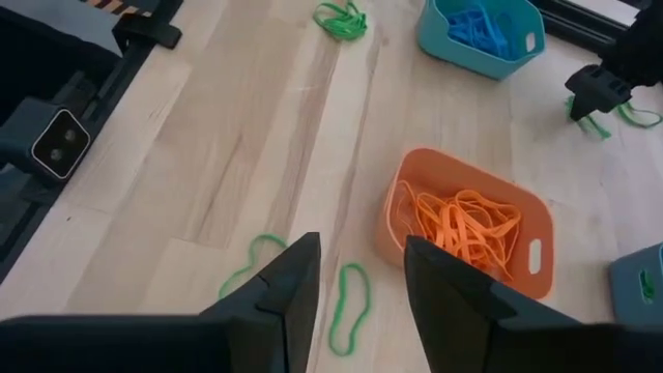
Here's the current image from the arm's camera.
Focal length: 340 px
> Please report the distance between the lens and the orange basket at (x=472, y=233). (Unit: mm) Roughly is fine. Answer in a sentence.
The orange basket at (x=472, y=233) sits 302 mm from the camera.
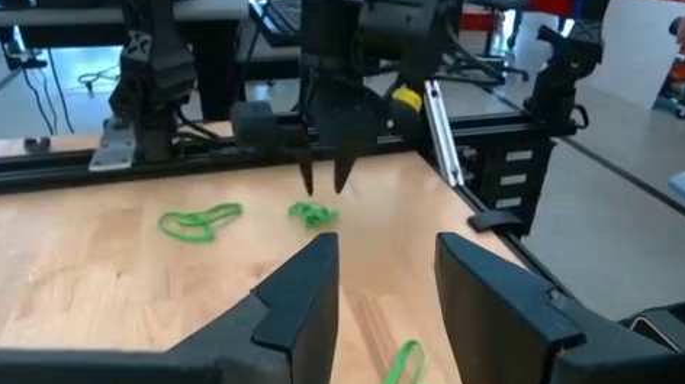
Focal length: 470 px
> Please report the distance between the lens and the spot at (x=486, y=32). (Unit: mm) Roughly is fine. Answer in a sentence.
The spot at (x=486, y=32) sits 4070 mm from the camera.
